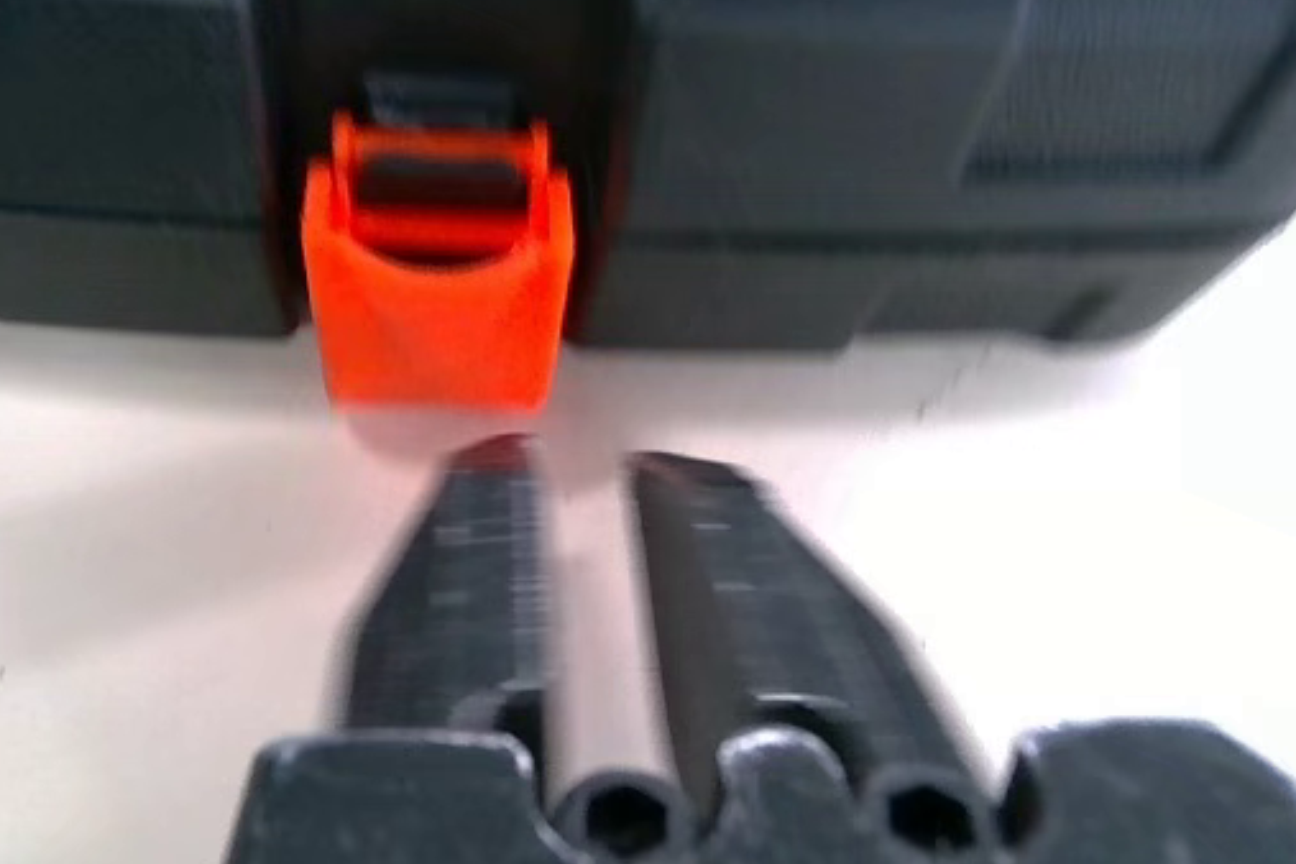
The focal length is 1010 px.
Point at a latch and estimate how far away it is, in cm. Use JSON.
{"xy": [440, 285], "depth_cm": 10.0}
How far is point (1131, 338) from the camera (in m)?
0.140
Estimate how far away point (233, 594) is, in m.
0.119
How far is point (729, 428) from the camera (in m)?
0.131
